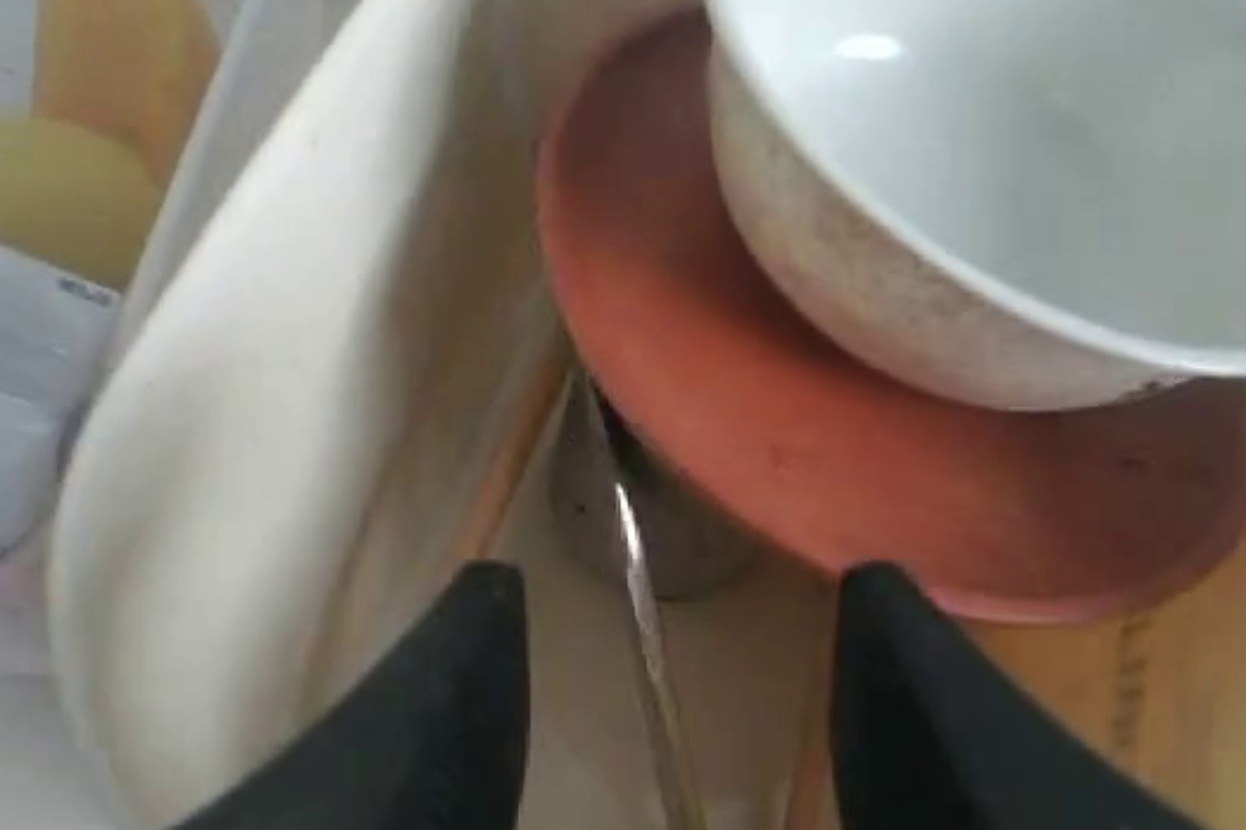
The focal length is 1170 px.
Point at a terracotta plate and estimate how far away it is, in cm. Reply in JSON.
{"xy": [871, 441], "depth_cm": 18.3}
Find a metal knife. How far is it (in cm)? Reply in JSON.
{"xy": [645, 681], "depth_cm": 27.2}
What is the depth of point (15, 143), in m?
0.257
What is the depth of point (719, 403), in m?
0.177
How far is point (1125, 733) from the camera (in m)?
0.218
